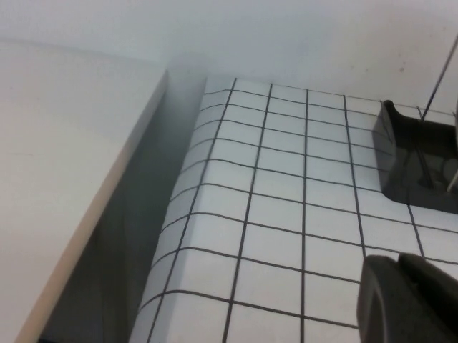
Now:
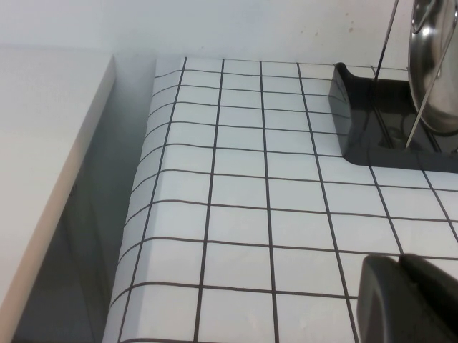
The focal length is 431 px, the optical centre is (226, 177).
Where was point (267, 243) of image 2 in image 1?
[299, 267]
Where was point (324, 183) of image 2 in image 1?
[361, 215]
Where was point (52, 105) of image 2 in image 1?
[106, 110]
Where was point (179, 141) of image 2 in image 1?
[222, 157]
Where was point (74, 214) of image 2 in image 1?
[108, 215]
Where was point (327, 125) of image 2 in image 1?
[368, 159]
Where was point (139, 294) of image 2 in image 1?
[171, 301]
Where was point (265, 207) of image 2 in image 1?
[301, 232]
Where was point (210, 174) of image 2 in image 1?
[248, 192]
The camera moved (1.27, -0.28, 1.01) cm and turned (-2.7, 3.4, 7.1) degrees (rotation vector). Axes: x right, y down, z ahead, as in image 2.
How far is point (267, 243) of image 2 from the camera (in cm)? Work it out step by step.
Match in image 1: (299, 267)
Lens distortion: small
Without the rotation = (299, 267) rotated by (2.7, -3.4, -7.1) degrees = (282, 237)
Parallax in x = 282 − 267 = 15 px
Pixels from centre = 282 − 226 = 56 px
Depth = (focal length × move right − pixels from centre × move ahead) ÷ parallax = (431 × 1.27 − 56 × 1.01) ÷ 15 = (547.37 − 56.56) ÷ 15 = 490.81 ÷ 15 = 32.7 cm
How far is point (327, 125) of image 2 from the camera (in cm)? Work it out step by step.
Match in image 1: (368, 159)
Lens distortion: small
Without the rotation = (368, 159) rotated by (2.7, -3.4, -7.1) degrees = (336, 123)
Parallax in x = 336 − 327 = 9 px, too small to triangulate
Estimated depth ≈ 46.5 cm
